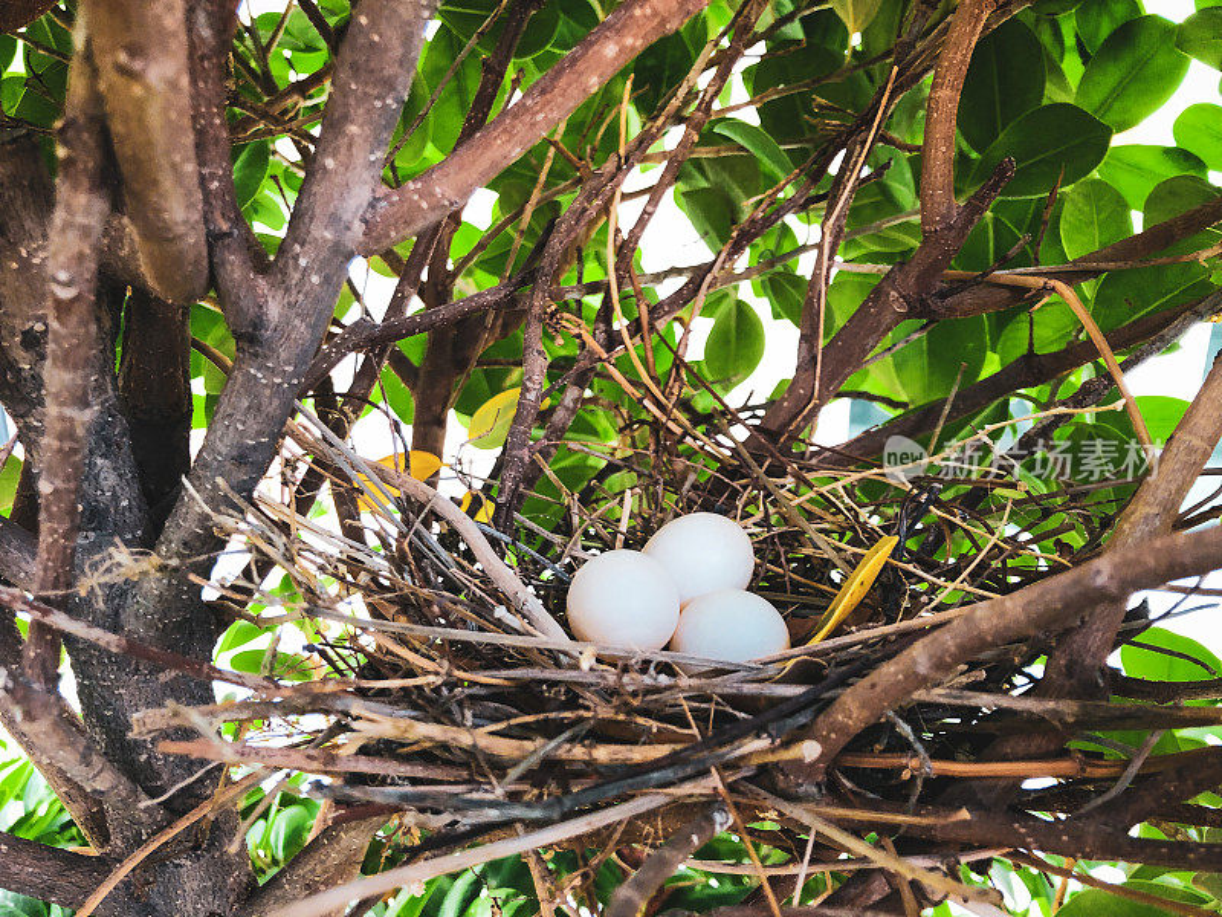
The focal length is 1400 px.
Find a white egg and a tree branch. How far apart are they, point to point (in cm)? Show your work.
White egg: pixel (730, 627), depth ≈ 36.8 cm
Tree branch: pixel (71, 344), depth ≈ 31.2 cm
Offset across the image ≈ 16.7 cm
Depth offset = 36.8 - 31.2 = 5.6 cm
Straight-line distance = √(offset across the image² + depth offset²) = √(16.7² + 5.6²) = 17.6 cm
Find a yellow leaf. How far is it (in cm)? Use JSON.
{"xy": [853, 590], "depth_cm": 35.2}
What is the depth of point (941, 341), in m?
0.495
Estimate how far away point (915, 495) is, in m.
0.406
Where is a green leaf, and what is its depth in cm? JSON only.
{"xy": [1047, 149], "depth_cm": 42.7}
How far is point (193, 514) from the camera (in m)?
0.355
